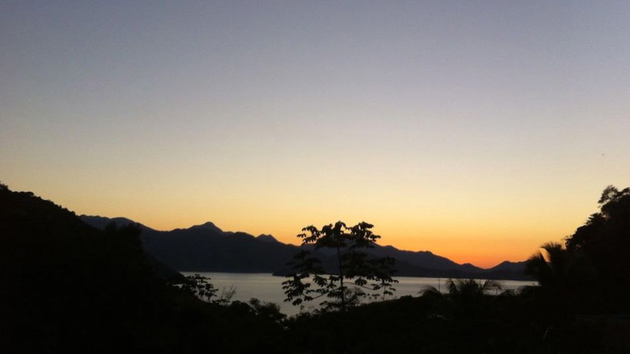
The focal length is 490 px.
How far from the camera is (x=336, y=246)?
24.9m

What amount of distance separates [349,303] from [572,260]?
42.9ft

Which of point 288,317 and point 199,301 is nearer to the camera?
point 199,301

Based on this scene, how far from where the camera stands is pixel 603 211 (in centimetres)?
5169

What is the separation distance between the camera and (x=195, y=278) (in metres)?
45.8

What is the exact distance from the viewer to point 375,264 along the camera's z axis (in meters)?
25.3

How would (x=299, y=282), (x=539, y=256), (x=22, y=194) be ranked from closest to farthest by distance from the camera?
1. (x=299, y=282)
2. (x=539, y=256)
3. (x=22, y=194)

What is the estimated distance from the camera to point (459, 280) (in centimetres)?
2422

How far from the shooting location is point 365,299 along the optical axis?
2856 centimetres

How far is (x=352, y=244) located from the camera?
25312 millimetres

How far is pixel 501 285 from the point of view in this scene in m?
22.1

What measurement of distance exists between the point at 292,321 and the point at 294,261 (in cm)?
1209

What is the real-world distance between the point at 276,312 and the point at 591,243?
1135 inches

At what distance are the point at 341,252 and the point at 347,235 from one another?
165cm

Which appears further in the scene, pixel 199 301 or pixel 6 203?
pixel 199 301

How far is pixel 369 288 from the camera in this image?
25594 millimetres

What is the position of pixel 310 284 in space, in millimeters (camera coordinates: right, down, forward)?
(-246, 5335, 24438)

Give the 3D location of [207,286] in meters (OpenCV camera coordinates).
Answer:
(-9.83, 9.95, 45.03)

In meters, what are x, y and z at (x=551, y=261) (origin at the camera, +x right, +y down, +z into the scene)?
(13.74, 4.91, 28.69)

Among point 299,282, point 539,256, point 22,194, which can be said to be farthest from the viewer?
point 22,194

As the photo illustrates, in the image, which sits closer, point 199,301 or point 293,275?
point 293,275

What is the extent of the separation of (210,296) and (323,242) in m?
24.2

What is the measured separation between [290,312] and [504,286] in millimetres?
57198
